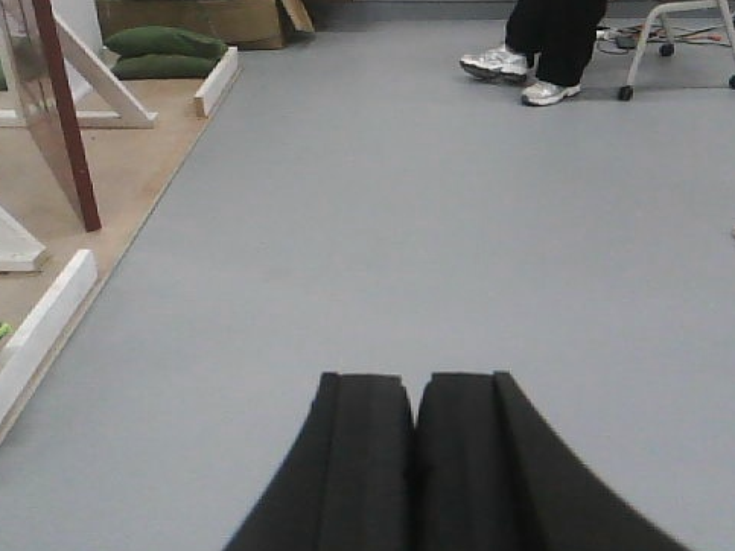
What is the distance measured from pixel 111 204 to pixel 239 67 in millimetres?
1377

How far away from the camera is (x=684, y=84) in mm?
3026

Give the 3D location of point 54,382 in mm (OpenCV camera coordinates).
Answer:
(-614, 209, 1549)

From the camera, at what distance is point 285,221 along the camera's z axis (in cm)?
210.0

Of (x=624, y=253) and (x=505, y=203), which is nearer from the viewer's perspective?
(x=624, y=253)

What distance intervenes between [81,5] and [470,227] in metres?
1.954

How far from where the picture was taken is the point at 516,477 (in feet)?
0.349

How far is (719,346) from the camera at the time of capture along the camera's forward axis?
1.569 m

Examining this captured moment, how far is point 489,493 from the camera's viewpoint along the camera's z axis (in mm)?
107

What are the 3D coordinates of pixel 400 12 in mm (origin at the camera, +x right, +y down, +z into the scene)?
(179, -1423, 3998)

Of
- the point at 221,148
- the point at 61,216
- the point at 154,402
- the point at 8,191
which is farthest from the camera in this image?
the point at 221,148

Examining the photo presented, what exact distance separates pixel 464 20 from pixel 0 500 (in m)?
3.394

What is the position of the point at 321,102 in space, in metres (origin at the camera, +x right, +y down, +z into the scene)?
(-0.179, -0.676, 2.919)

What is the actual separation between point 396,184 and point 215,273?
670 mm

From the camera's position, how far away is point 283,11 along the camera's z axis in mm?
3556

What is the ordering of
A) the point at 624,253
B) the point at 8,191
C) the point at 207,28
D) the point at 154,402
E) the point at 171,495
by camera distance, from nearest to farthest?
1. the point at 171,495
2. the point at 154,402
3. the point at 624,253
4. the point at 8,191
5. the point at 207,28

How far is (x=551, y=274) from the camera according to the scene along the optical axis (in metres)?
1.825

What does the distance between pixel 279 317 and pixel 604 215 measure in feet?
3.196

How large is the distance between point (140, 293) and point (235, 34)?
6.771 feet

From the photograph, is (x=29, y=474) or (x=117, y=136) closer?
(x=29, y=474)

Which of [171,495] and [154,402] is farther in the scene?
[154,402]

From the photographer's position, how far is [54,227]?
2.081 meters

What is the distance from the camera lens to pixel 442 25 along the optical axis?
3.907 meters
